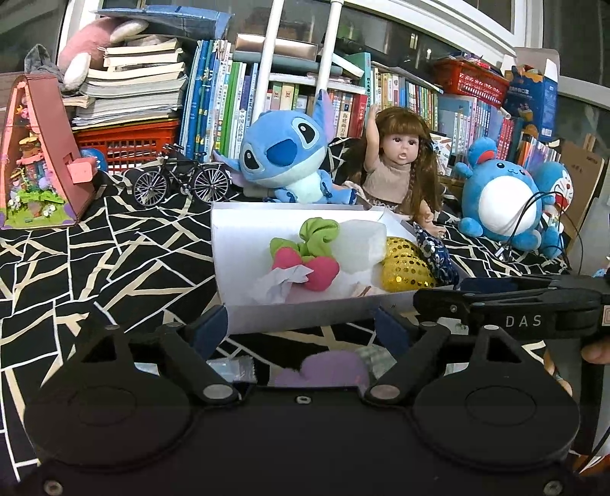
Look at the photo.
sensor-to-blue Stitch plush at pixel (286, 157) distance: 422 millimeters
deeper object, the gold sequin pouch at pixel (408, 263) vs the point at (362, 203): The point at (362, 203)
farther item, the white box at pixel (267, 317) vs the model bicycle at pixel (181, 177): The model bicycle
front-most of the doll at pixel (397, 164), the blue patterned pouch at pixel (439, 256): The blue patterned pouch
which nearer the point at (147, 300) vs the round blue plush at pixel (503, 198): The point at (147, 300)
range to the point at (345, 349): 243 millimeters
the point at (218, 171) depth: 485 millimeters
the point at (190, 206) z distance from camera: 466 millimeters
